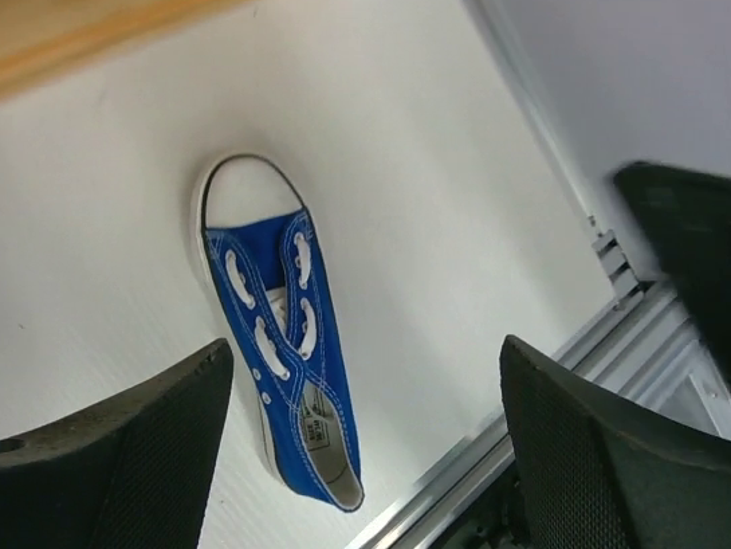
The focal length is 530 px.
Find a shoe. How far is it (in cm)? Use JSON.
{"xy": [258, 246], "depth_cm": 35.6}
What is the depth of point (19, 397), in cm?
32.9
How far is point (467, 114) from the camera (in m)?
0.488
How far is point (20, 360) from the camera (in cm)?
33.1
